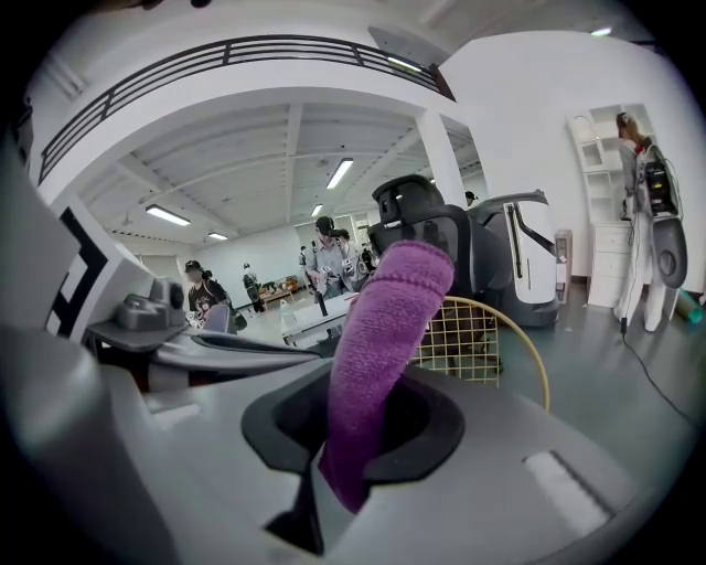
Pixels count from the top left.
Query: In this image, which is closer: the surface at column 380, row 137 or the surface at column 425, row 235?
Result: Of the surface at column 380, row 137 and the surface at column 425, row 235, the camera is closer to the surface at column 425, row 235.
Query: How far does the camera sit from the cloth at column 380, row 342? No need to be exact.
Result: From where the picture was taken, the cloth at column 380, row 342 is about 3 inches away.
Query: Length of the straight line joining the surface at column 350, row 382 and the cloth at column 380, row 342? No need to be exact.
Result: The Euclidean distance from the surface at column 350, row 382 to the cloth at column 380, row 342 measures 1 inch.
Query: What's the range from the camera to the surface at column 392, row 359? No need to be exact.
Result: The surface at column 392, row 359 sits 3 inches from the camera.
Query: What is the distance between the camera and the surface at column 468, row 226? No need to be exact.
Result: The camera sees the surface at column 468, row 226 at a depth of 18 inches.
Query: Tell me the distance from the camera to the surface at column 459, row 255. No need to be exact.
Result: The distance between the lens and the surface at column 459, row 255 is 21 inches.
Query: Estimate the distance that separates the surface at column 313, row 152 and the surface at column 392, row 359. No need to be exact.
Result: The surface at column 313, row 152 and the surface at column 392, row 359 sit about 126 inches from each other.
